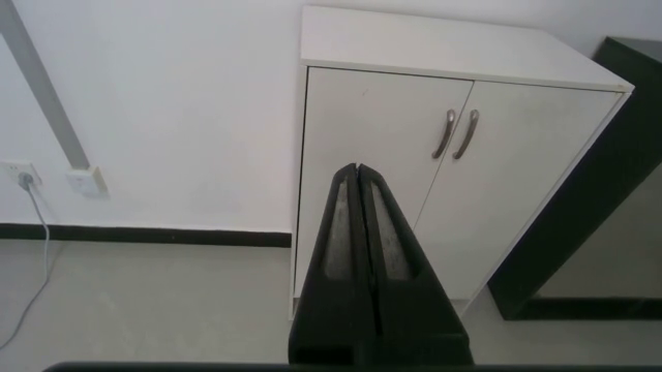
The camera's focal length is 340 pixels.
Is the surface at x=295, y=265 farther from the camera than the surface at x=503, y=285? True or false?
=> false
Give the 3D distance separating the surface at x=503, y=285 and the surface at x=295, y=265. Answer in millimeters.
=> roughly 745 mm
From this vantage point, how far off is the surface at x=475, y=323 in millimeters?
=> roughly 1112 mm
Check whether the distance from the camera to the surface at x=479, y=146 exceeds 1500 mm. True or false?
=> false
